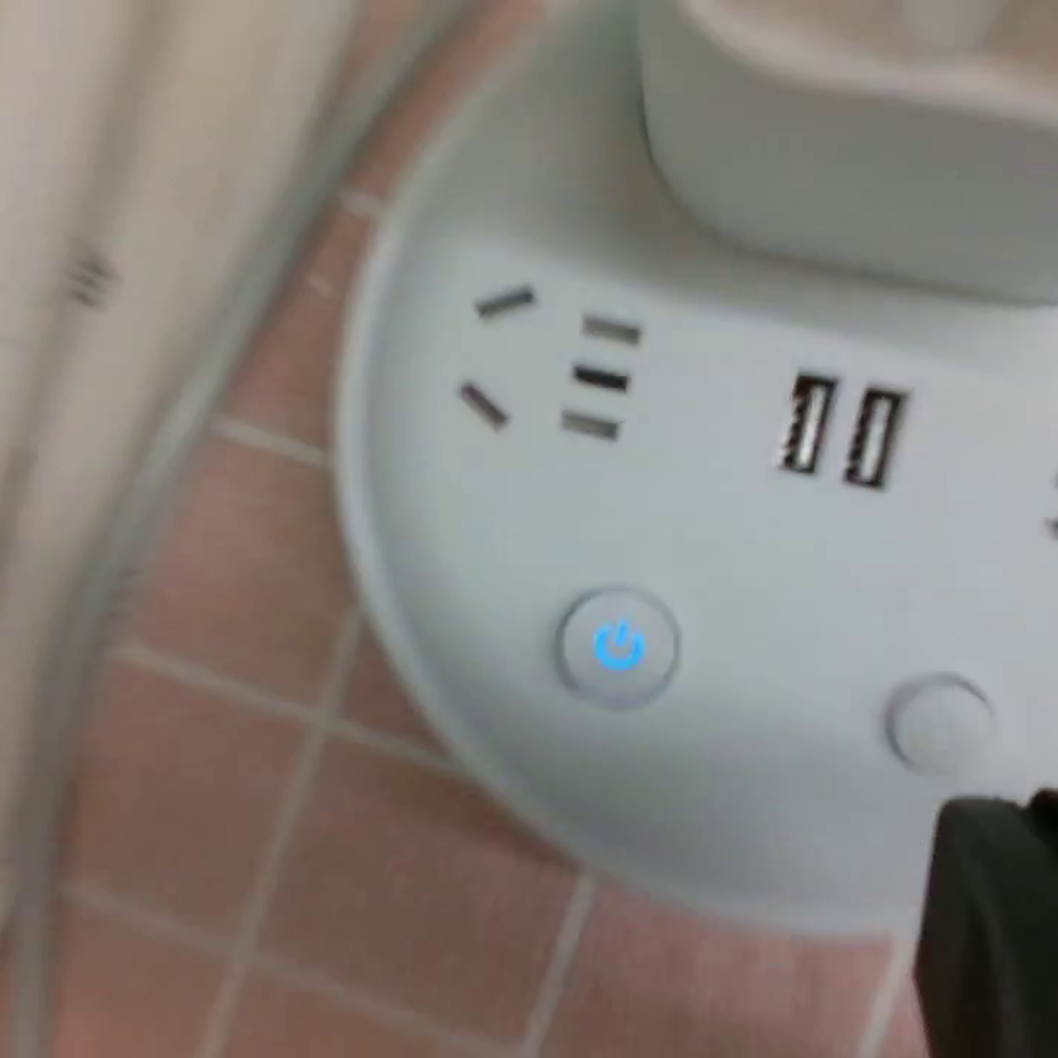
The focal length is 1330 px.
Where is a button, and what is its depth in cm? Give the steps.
Position in the image: (616, 629)
Opposite edges: (559, 648), (678, 648)
Span in the image = 678 - 559 = 119 px
Actual span: about 1.5 cm
Depth = focal length * actual span / span in the image = 1330 * 1.5 / 119 = 16.8 cm
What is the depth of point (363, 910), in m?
0.205
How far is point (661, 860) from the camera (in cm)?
17.5
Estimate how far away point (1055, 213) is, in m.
0.130
